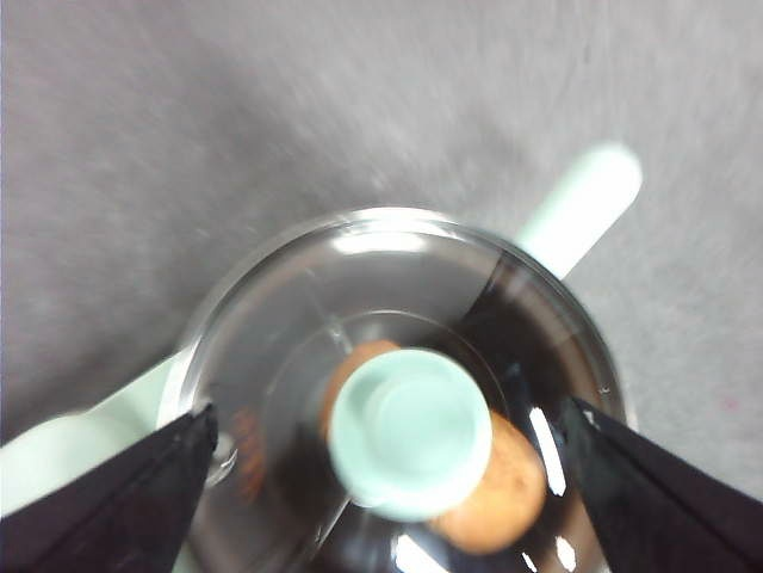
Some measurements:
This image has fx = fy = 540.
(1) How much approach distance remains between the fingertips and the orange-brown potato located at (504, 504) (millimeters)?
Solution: It's 53 mm.
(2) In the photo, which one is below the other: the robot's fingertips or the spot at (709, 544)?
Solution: The spot at (709, 544) appears below the robot's fingertips in the photo.
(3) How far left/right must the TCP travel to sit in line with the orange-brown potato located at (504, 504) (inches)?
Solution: That's 1.6 in to the right.
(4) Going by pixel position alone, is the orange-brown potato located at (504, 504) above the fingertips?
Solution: No.
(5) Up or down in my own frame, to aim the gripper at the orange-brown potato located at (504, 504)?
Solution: It's down in the gripper's frame.
